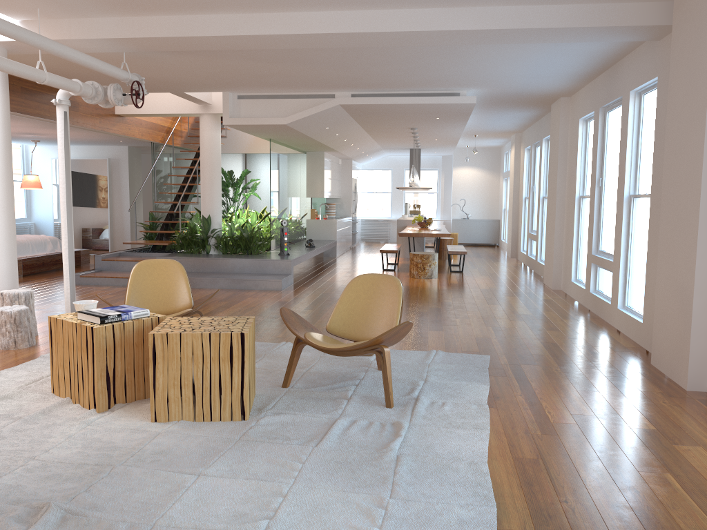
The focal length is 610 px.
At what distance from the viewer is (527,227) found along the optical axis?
1257 centimetres

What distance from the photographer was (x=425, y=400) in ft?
12.6

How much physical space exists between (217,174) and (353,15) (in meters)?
5.26

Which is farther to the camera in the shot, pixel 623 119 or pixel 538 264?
pixel 538 264

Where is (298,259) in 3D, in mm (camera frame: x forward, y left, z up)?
(9478, 850, 80)

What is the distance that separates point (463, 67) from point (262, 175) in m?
8.06

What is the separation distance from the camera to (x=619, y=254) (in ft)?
20.1

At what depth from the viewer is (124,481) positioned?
2751 millimetres

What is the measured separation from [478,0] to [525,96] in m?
4.10

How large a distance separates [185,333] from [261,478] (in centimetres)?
103

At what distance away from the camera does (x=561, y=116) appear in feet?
28.0

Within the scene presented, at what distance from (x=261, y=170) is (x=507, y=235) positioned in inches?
230

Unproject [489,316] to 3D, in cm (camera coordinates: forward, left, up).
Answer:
(675, -150, -57)

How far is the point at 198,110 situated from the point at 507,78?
4.85 metres

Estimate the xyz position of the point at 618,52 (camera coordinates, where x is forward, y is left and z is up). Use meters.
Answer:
(5.90, -2.55, 2.05)

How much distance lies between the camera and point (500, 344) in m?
5.43

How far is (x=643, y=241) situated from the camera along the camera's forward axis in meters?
5.68

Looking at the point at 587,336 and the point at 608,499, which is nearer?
the point at 608,499

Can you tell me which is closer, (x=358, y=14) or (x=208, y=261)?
(x=358, y=14)

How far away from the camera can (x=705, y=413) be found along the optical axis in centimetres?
373

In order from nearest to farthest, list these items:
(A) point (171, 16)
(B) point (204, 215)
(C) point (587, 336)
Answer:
1. (A) point (171, 16)
2. (C) point (587, 336)
3. (B) point (204, 215)

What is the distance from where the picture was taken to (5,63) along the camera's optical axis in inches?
180

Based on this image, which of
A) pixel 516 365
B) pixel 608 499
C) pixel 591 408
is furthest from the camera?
pixel 516 365
